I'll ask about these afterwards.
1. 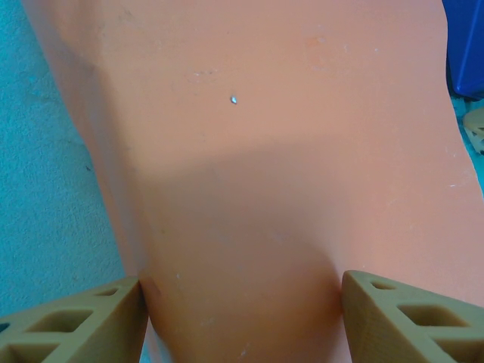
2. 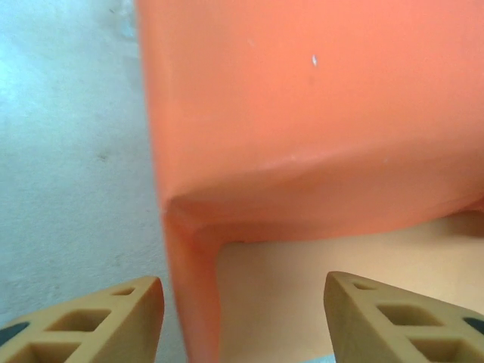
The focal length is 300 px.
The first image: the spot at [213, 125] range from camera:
0.088 metres
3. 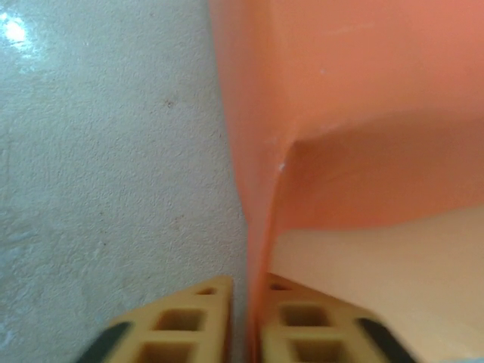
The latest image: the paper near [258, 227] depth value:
0.107 metres
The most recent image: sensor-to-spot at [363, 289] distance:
0.104 metres
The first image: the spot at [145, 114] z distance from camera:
0.082 metres
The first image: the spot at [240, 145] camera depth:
0.090 metres
